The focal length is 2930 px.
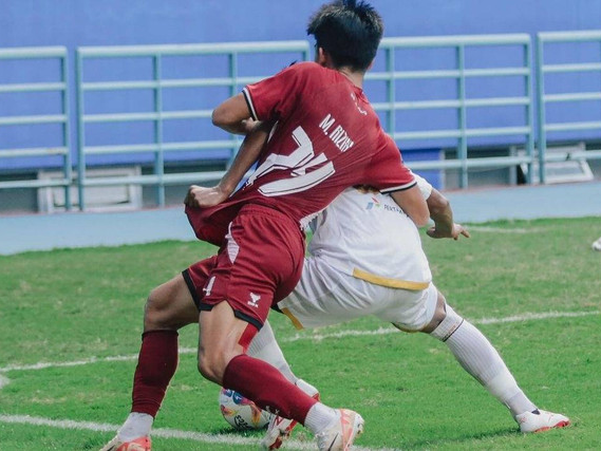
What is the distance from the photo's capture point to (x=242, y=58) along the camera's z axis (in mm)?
34969

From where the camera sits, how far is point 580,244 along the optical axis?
23.6 metres

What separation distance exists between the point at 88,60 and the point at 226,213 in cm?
2253

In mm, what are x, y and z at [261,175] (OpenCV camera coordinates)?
(-147, -186, 10992)

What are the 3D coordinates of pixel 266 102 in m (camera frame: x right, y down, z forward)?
(-0.12, -0.45, 10.68)

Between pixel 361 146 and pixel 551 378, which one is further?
pixel 551 378

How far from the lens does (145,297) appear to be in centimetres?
2052

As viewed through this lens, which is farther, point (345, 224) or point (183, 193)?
point (183, 193)

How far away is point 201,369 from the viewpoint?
10508mm

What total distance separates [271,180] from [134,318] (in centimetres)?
817

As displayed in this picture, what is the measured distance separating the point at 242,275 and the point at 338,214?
31.9 inches

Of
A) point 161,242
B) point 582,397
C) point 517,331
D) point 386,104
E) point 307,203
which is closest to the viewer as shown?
point 307,203

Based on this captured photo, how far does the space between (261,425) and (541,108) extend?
2296 centimetres

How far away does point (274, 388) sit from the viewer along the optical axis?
10.4 metres

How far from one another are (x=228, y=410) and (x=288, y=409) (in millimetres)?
2247

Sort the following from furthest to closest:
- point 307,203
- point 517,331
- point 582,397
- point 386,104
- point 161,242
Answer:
point 386,104 > point 161,242 > point 517,331 > point 582,397 > point 307,203

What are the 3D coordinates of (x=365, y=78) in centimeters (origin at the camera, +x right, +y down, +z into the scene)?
(74, -166, 3319)

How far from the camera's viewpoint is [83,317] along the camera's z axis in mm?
19236

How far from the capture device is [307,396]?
10.4 m

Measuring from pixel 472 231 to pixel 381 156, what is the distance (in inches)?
588

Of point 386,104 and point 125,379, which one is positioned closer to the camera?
point 125,379

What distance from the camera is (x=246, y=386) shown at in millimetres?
10375

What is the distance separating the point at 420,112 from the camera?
36.4m
